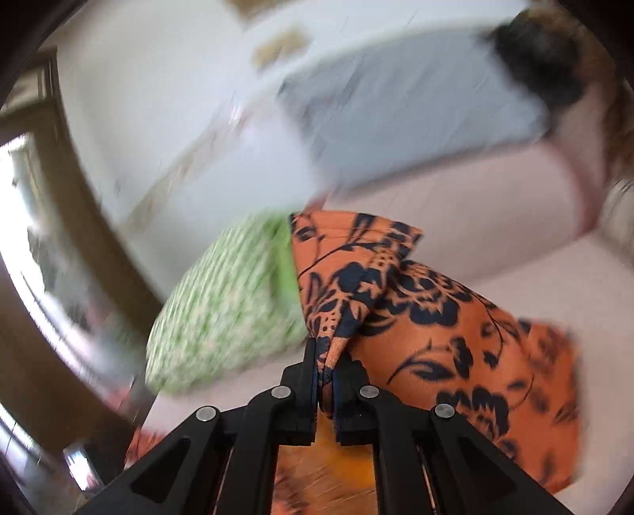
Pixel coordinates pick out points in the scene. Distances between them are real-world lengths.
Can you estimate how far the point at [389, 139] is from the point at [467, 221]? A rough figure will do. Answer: I get 0.25 metres.
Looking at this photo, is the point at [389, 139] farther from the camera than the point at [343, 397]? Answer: Yes.
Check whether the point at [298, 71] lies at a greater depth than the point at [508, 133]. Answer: Yes.
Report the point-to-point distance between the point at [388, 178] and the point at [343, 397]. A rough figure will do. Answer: About 0.53 metres apart.
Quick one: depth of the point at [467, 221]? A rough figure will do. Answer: I'd estimate 0.41 metres.
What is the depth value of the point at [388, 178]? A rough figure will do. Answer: I'd say 0.51 metres.
